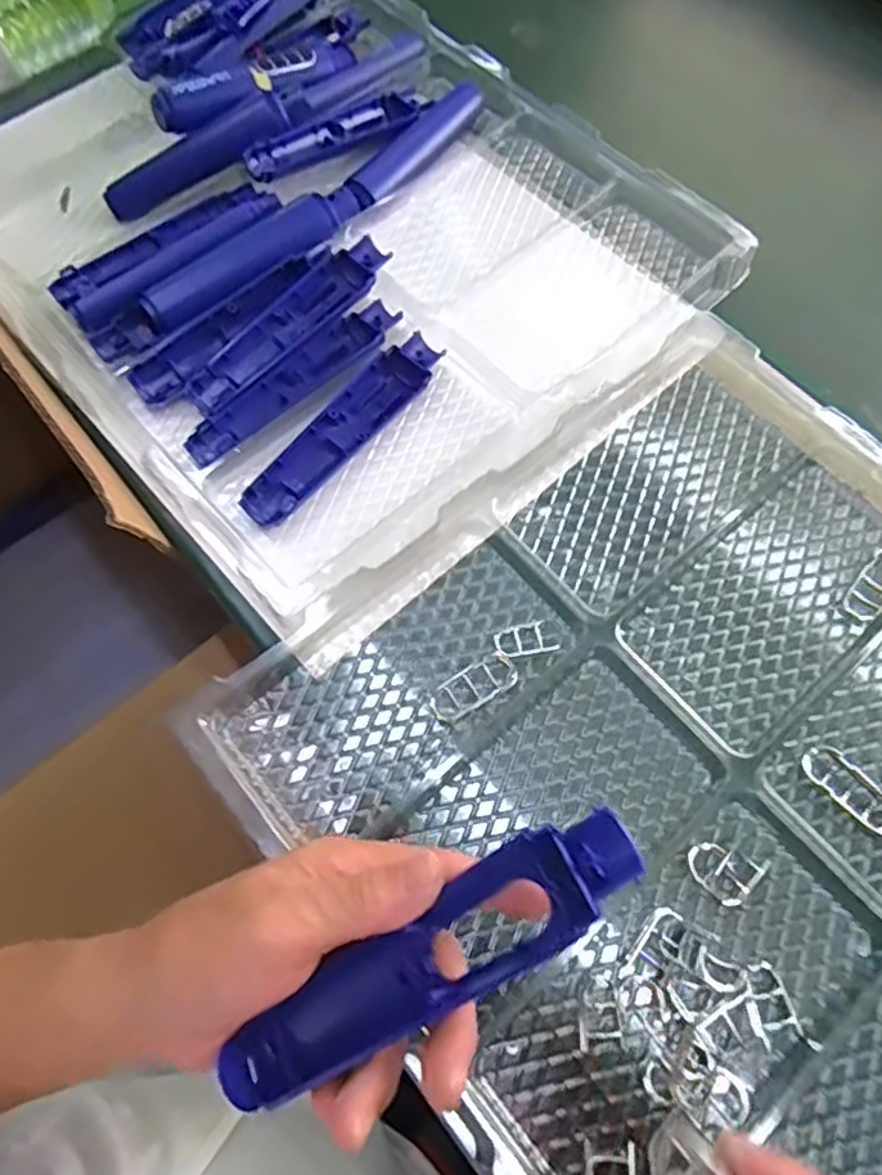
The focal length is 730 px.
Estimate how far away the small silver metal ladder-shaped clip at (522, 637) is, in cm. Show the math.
Edge pixels: (494, 653), (560, 643)
Physical size ≈ 3.9 cm
Size in the image = sqrt((560 - 494)^2 + (653 - 643)^2) = 67 px
Depth = focal length * physical size / size in the image = 730 * 3.9 / 67 = 42.5 cm
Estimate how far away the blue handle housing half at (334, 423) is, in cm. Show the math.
Edge pixels: (251, 519), (428, 346)
Physical size ≈ 16.0 cm
Size in the image = sqrt((428 - 251)^2 + (519 - 346)^2) = 248 px
Depth = focal length * physical size / size in the image = 730 * 16.0 / 248 = 47.1 cm
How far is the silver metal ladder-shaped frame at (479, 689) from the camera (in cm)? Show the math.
Edge pixels: (432, 712), (513, 663)
Physical size ≈ 5.3 cm
Size in the image = sqrt((513 - 432)^2 + (712 - 663)^2) = 95 px
Depth = focal length * physical size / size in the image = 730 * 5.3 / 95 = 40.7 cm
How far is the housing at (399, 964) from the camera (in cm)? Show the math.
Edge pixels: (224, 1093), (629, 836)
Physical size ≈ 17.6 cm
Size in the image = sqrt((629 - 224)^2 + (1093 - 836)^2) = 480 px
Depth = focal length * physical size / size in the image = 730 * 17.6 / 480 = 26.8 cm
